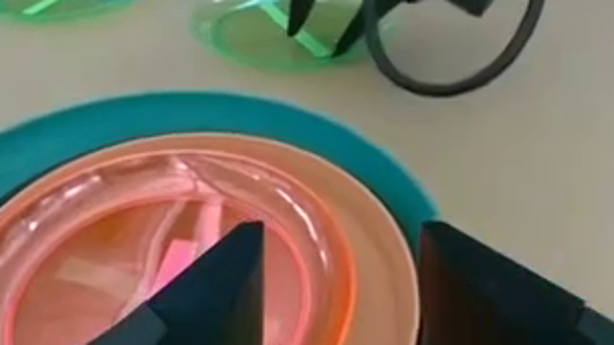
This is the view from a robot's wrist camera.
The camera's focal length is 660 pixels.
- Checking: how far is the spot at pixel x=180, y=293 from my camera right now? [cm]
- 7.7 cm
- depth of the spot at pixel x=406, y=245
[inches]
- 10.5 in
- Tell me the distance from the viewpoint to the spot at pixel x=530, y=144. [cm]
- 38.6 cm
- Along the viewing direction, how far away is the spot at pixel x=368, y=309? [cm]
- 24.6 cm
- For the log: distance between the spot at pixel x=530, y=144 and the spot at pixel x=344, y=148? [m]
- 0.130 m
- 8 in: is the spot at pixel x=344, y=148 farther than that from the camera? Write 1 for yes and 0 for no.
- 1
